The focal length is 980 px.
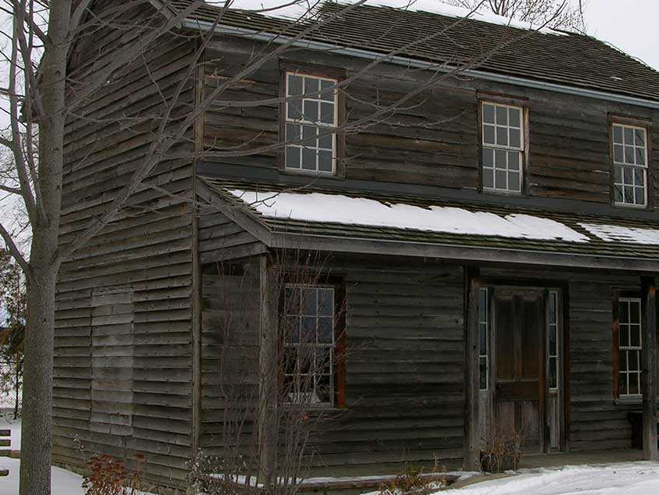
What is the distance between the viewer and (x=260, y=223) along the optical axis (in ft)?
36.4

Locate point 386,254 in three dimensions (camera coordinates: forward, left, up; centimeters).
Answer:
(1221, -71, -9)

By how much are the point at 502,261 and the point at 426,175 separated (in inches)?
105

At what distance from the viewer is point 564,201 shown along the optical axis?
16.5 m

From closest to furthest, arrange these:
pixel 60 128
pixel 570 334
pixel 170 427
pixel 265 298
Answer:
pixel 60 128, pixel 265 298, pixel 170 427, pixel 570 334

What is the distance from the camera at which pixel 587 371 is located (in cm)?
1606

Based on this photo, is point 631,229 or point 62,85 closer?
point 62,85

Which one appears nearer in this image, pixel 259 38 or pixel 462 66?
pixel 462 66

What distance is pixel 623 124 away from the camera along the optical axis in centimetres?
1742

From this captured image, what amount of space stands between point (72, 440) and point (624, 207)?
10.3 m

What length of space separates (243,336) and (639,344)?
813 centimetres

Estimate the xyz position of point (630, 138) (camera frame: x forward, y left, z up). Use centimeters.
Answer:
(1759, -548, 199)

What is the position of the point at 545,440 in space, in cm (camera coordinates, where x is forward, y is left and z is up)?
(1576, -350, -312)

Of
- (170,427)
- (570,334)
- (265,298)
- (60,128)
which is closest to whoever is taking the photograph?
(60,128)

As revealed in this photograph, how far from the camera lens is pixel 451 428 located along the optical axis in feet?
47.7

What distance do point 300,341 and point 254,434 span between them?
1163mm

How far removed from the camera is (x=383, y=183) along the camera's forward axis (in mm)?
14629

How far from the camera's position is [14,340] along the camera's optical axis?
30.5 metres

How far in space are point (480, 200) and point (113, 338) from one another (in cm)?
610

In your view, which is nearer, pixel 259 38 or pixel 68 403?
pixel 259 38

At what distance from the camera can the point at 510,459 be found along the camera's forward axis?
13735 millimetres

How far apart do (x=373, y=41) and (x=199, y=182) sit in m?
3.62

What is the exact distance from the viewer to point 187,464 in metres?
12.7
